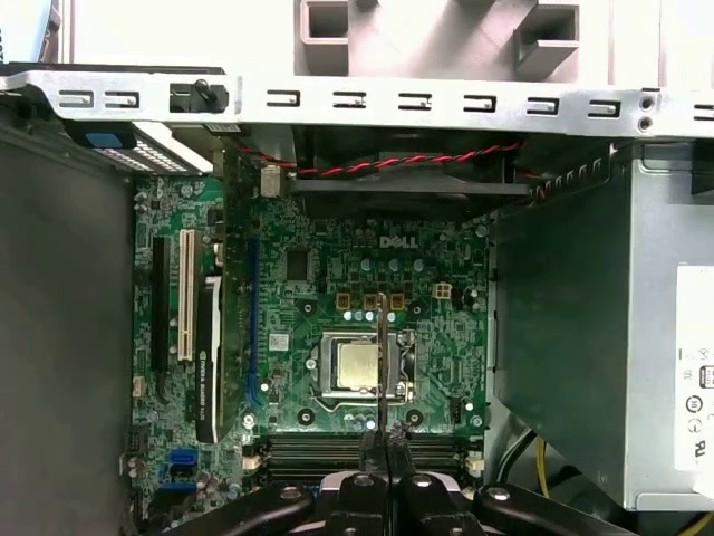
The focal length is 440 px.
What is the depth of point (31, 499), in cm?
21.3
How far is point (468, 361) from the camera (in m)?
0.308
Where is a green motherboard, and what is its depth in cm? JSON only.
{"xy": [304, 281], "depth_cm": 30.5}
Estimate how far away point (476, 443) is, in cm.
30.6
